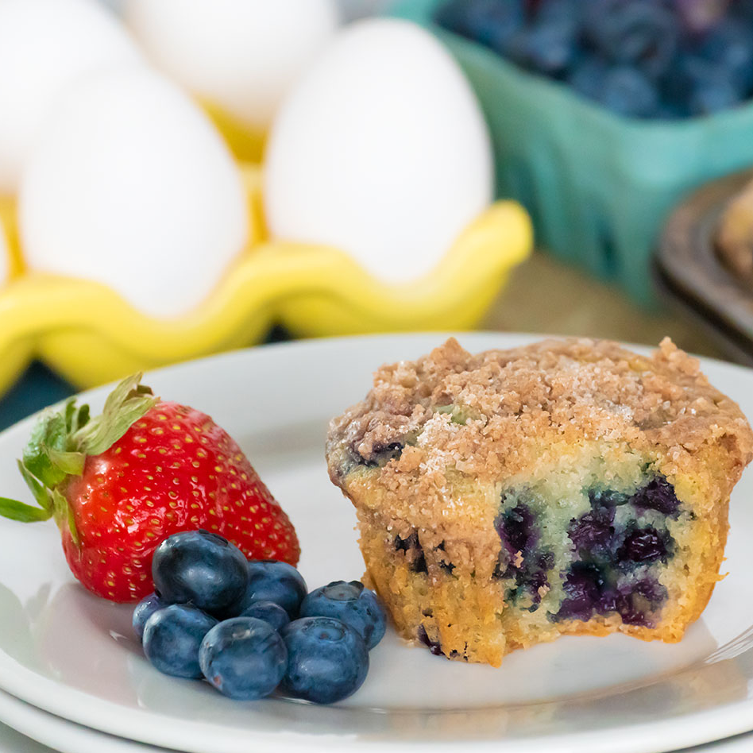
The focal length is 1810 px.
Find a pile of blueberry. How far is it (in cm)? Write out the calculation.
Location: (253, 623)
Edges: (146, 598), (368, 653)
Size in the image = sqrt((368 - 146)**2 + (653 - 598)**2) = 229 px
Physical size ~ 3.5 cm
Depth = focal length * physical size / size in the image = 1810 * 3.5 / 229 = 27.7 cm
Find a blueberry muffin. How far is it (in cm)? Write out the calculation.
Location: (539, 494)
Edges: (354, 501), (735, 484)
Size in the image = sqrt((735 - 354)**2 + (501 - 484)**2) = 381 px
Physical size ~ 6.2 cm
Depth = focal length * physical size / size in the image = 1810 * 6.2 / 381 = 29.5 cm
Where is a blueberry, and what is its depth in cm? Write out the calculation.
Location: (199, 570)
Edges: (152, 560), (246, 581)
Size in the image = sqrt((246 - 152)**2 + (581 - 560)**2) = 96 px
Physical size ~ 1.5 cm
Depth = focal length * physical size / size in the image = 1810 * 1.5 / 96 = 28.3 cm
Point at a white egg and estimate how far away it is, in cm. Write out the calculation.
Location: (379, 151)
Edges: (365, 265), (395, 21)
Size in the image = sqrt((395 - 365)**2 + (265 - 21)**2) = 246 px
Physical size ~ 5.2 cm
Depth = focal length * physical size / size in the image = 1810 * 5.2 / 246 = 38.3 cm
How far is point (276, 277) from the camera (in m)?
0.373
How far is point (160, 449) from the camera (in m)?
0.299
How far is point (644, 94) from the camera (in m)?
0.435
